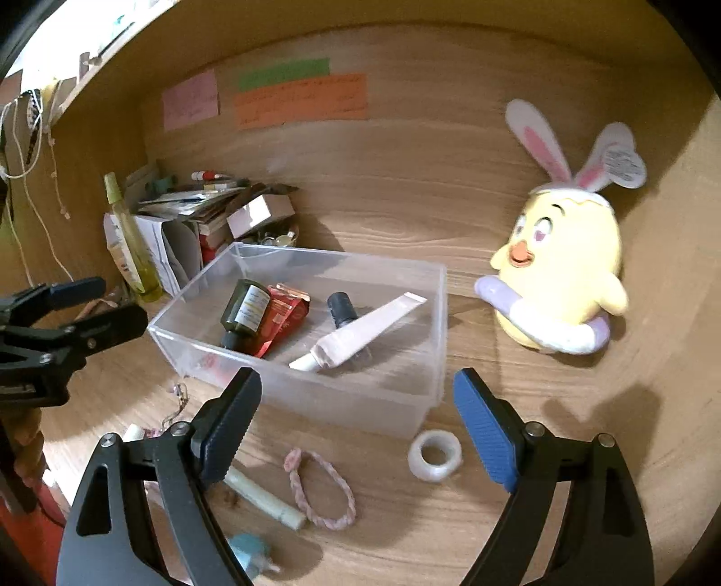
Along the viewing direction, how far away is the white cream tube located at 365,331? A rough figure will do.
about 26 cm
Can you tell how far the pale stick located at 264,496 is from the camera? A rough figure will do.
about 16 cm
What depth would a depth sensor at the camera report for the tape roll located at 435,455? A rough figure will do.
about 19 cm
